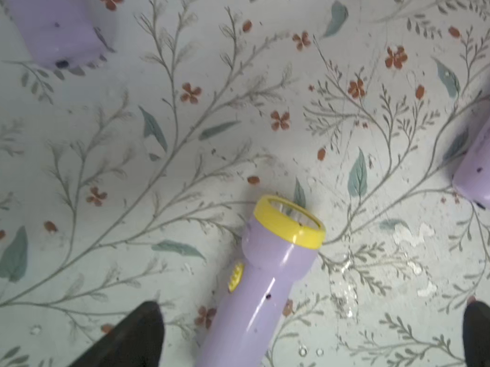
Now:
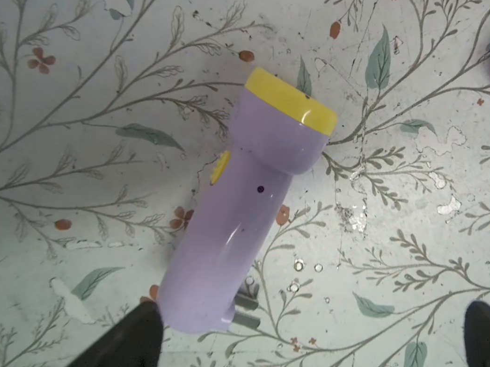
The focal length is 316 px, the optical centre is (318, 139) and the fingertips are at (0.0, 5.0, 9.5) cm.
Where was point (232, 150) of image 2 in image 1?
[245, 266]
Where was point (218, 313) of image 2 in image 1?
out of view
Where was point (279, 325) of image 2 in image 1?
out of view
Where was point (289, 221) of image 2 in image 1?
[293, 312]
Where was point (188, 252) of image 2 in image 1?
[210, 352]
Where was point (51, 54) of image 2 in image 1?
[104, 191]
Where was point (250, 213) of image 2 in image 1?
[260, 317]
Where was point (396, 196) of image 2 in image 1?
[381, 284]
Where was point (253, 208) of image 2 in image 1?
[263, 312]
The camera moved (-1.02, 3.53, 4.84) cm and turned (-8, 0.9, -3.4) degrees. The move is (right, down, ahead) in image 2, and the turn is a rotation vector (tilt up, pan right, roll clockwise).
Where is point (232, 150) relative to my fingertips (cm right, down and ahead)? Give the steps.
Same point in image 1: (245, 266)
Lens distortion: small, but non-square pixels can throw off triangulation
Estimated depth: about 14.7 cm
Right of the camera = (x - centre x) * depth / focal length = (232 - 318) * 14.7 / 316 = -4.0 cm
Down from the camera = (y - centre y) * depth / focal length = (150 - 139) * 14.7 / 316 = 0.5 cm
Offset = (right, down, depth) - fingertips = (-4.0, 0.5, 14.7) - (0.0, 5.0, 9.5) = (-4.0, -4.5, 5.2) cm
Between the fingers? no
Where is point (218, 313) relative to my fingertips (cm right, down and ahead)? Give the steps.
Same point in image 1: out of view, so can't triangulate
Estimated depth: about 15.4 cm
Right of the camera: about -4.9 cm
Down from the camera: about 7.9 cm
Offset = (right, down, depth) - fingertips = (-4.9, 7.9, 15.4) - (0.0, 5.0, 9.5) = (-4.9, 2.9, 5.9) cm
Between the fingers? no
